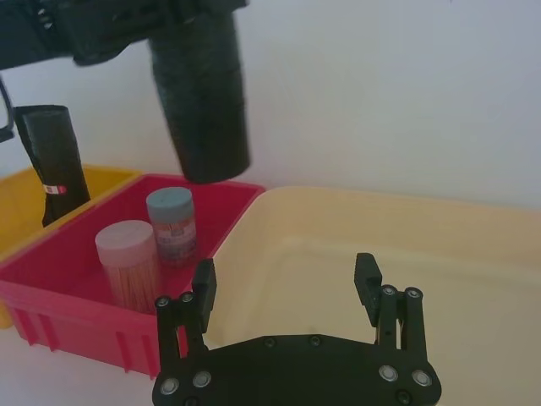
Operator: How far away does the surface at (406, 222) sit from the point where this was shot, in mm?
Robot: 388 millimeters or so.
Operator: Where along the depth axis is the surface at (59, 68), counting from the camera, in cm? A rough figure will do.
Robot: The depth is 47 centimeters.
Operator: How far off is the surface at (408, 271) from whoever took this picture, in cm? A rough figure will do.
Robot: 38 centimeters from the camera.
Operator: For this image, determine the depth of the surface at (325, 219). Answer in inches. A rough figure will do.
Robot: Close to 16 inches.
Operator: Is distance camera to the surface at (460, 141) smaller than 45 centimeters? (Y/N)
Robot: Y
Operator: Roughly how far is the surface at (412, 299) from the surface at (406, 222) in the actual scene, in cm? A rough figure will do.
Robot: I'd say 27 centimeters.
